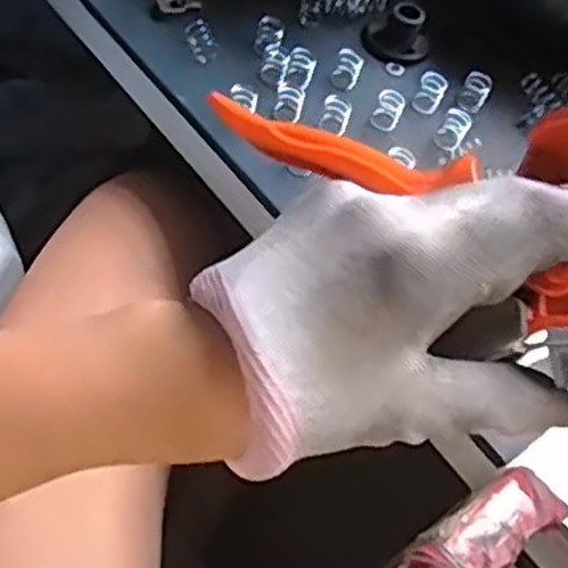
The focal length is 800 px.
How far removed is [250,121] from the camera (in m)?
0.309

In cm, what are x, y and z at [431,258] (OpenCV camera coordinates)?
(3.9, -0.8, 21.9)

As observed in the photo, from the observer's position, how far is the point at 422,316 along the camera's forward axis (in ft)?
0.738

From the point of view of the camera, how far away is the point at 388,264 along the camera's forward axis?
0.724 feet

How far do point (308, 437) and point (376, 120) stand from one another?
285 mm

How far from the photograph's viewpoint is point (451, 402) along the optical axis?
9.74 inches

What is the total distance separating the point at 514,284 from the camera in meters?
0.230

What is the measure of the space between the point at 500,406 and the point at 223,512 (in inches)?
22.28

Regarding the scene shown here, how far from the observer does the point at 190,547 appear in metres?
0.777

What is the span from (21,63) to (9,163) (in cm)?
12.8

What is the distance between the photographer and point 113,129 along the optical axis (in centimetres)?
93.9

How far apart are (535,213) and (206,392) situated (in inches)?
4.16

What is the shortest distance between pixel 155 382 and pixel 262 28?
0.997 feet

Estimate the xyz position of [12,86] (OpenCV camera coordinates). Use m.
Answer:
(-0.330, -0.239, 0.929)

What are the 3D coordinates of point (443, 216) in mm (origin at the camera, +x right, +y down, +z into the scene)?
(45, -20, 231)

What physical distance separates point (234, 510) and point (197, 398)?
1.867 ft

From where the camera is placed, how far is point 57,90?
0.937 meters

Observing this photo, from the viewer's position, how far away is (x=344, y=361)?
9.02 inches
